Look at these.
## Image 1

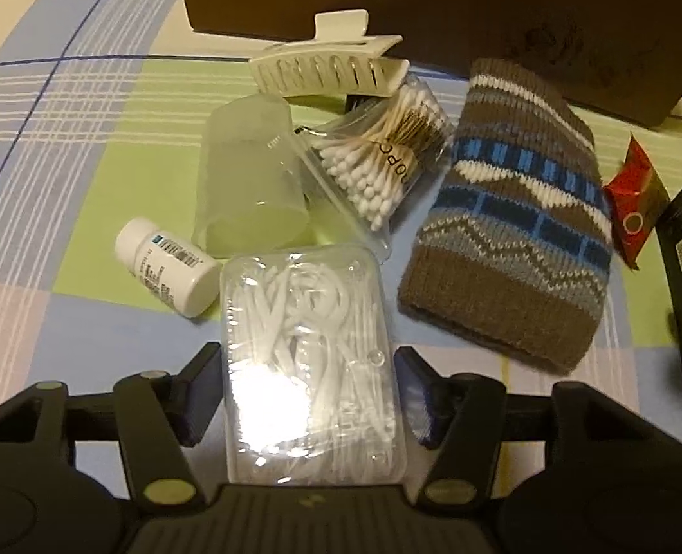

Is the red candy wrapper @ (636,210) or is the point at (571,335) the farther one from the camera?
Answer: The red candy wrapper @ (636,210).
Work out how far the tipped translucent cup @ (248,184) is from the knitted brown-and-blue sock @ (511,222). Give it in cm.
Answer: 11.5 centimetres.
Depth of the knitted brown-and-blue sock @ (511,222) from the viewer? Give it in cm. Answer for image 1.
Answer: 19.7 centimetres.
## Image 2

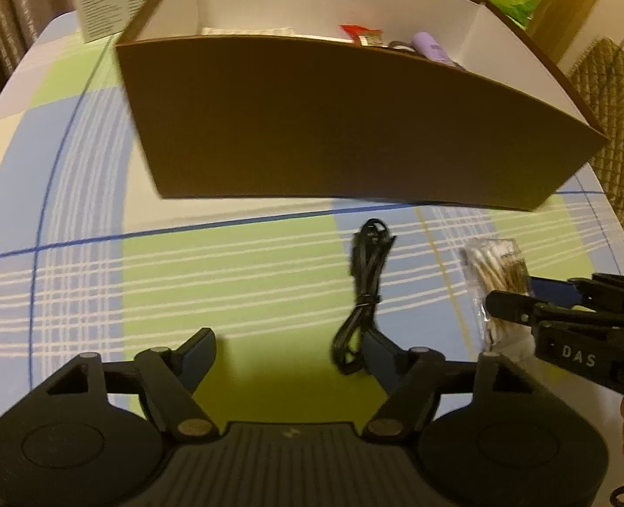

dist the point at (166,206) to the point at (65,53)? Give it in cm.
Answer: 30.6 centimetres.
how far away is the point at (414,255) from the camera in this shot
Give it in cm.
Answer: 22.5 centimetres.
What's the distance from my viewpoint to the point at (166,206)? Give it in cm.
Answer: 20.3 centimetres.
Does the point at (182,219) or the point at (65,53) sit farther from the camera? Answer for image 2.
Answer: The point at (65,53).
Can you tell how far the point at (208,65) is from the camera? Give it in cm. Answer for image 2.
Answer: 11.8 centimetres.
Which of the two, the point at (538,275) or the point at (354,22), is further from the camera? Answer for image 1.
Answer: The point at (354,22).
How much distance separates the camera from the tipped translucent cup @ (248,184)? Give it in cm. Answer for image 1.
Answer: 20.3 centimetres.
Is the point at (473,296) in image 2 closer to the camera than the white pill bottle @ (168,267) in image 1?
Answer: Nope.
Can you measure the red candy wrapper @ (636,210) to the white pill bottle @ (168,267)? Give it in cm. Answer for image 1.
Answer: 23.0 centimetres.
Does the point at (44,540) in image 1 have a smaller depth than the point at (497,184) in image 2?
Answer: Yep.
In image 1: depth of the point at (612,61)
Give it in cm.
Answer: 23.8 centimetres.
